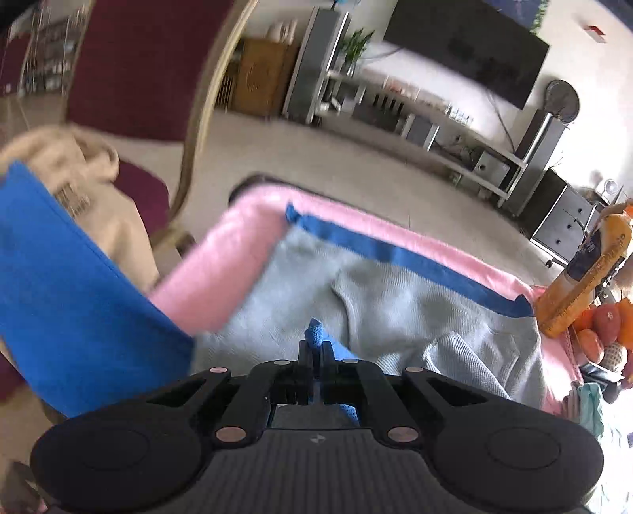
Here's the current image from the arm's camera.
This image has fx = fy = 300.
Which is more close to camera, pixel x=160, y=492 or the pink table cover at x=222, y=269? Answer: pixel x=160, y=492
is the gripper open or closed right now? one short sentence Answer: the gripper is closed.
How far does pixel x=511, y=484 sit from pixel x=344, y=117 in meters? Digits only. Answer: 2.265
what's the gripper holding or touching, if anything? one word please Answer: fabric
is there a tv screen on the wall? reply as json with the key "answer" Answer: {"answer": "yes"}
